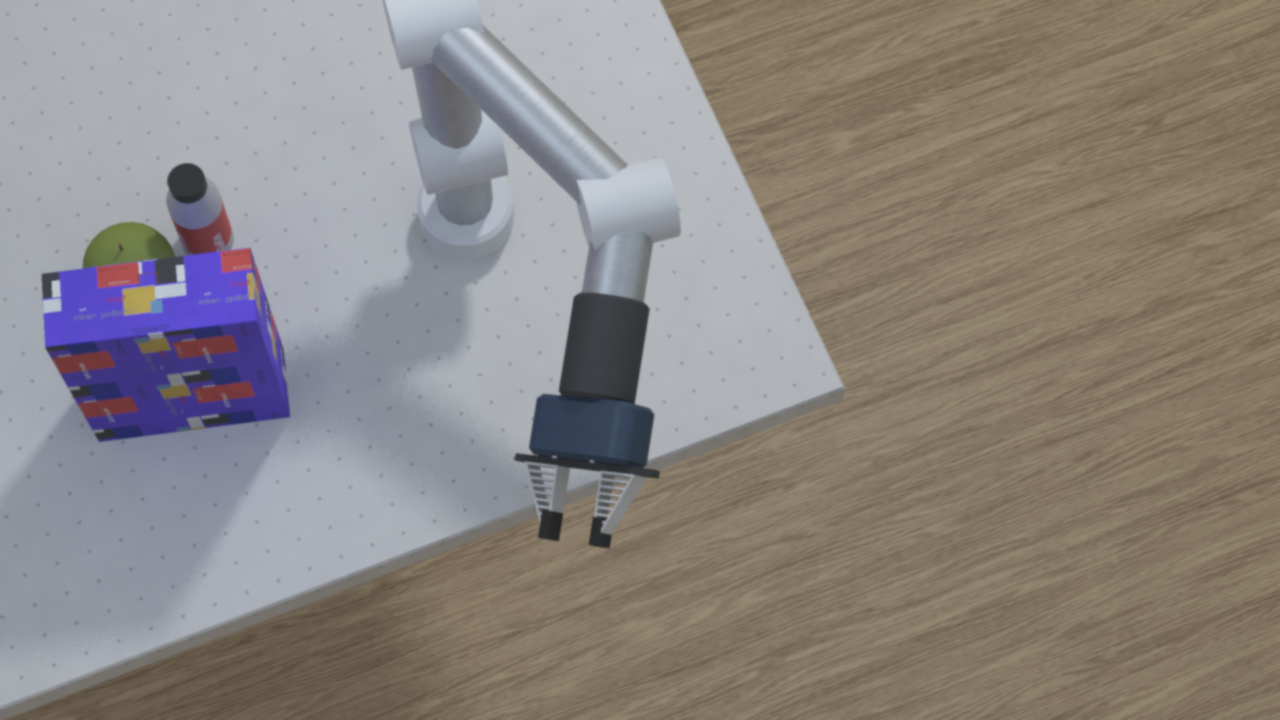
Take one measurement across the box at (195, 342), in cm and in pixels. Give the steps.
Real span ≈ 17.5 cm
Edge pixels: (52, 360), (277, 332)
Apparent span = √((277 − 52)² + (360 − 332)²) = 227 px
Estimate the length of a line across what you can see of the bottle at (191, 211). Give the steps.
Real span ≈ 4.3 cm
Edge pixels: (171, 218), (222, 201)
Apparent span = √((222 − 171)² + (218 − 201)²) = 54 px
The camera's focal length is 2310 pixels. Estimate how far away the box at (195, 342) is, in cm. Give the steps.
Depth = focal length × real span / apparent span = 2310 × 17.5 / 227 = 178.1 cm
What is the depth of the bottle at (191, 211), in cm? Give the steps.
Depth = focal length × real span / apparent span = 2310 × 4.3 / 54 = 183.9 cm
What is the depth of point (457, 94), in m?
1.773
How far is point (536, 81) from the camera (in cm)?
172.6
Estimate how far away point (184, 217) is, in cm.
186.3
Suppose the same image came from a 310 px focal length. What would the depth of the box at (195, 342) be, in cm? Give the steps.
Depth = focal length × real span / apparent span = 310 × 17.5 / 227 = 23.9 cm
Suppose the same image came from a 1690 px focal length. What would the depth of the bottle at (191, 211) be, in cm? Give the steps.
Depth = focal length × real span / apparent span = 1690 × 4.3 / 54 = 134.6 cm
